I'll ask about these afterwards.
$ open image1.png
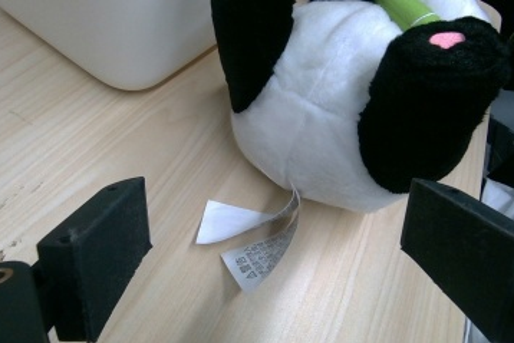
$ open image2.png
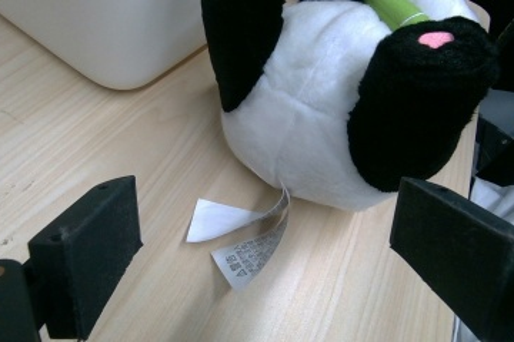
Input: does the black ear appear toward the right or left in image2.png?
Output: right
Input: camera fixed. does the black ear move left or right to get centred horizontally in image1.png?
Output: left
